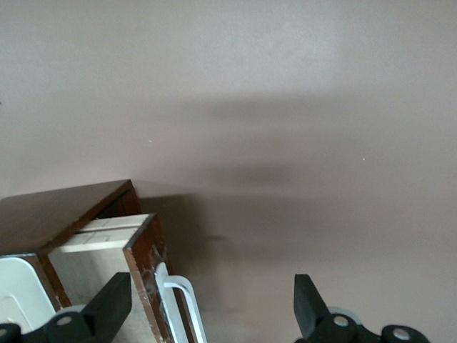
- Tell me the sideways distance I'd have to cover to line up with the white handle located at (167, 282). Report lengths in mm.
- 65 mm to the left, approximately.
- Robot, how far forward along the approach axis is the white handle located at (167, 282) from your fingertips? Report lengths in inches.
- 6.3 in or so.
